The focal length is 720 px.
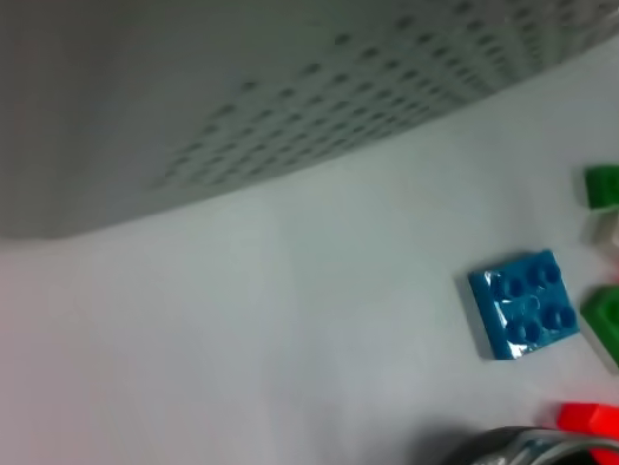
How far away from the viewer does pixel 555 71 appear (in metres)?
0.280

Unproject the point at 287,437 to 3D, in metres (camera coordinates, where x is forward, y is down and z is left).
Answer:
(0.215, 0.061, 0.007)

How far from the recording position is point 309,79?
11.2cm

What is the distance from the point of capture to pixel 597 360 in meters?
0.265

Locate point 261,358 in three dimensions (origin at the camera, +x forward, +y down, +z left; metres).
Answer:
(0.216, 0.038, 0.015)

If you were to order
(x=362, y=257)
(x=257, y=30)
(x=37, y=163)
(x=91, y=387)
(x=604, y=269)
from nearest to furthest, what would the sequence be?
(x=257, y=30)
(x=37, y=163)
(x=91, y=387)
(x=362, y=257)
(x=604, y=269)

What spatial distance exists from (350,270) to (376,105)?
86 mm

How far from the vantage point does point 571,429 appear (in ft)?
0.817

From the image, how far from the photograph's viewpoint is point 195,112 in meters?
0.108

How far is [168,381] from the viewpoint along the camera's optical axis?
0.669 ft

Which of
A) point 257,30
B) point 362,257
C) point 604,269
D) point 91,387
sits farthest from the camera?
point 604,269

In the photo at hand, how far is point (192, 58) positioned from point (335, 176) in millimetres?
152

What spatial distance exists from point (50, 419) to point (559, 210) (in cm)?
18.9

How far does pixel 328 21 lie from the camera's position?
88 millimetres

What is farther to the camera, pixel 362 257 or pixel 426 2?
pixel 362 257

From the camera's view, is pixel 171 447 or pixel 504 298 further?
pixel 504 298

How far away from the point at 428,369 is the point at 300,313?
49 mm

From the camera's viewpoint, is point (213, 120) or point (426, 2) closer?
point (426, 2)

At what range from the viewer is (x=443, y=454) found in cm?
23.4

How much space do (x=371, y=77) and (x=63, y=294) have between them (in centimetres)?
11.5

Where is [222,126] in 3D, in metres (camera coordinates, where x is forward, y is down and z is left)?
(0.123, -0.018, 0.015)

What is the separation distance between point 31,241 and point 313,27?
5.28 inches

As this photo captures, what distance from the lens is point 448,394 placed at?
0.239m
